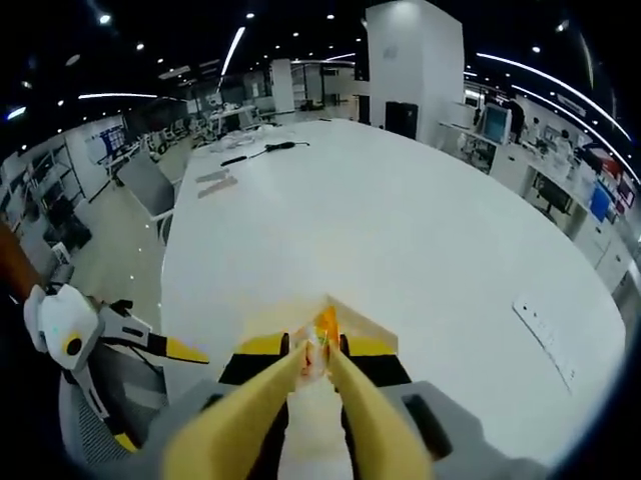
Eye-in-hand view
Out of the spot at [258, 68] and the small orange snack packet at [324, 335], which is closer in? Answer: the small orange snack packet at [324, 335]
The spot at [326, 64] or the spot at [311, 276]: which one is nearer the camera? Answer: the spot at [311, 276]
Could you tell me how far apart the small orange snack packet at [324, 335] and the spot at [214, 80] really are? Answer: around 713 cm
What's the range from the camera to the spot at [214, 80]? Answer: around 433 cm
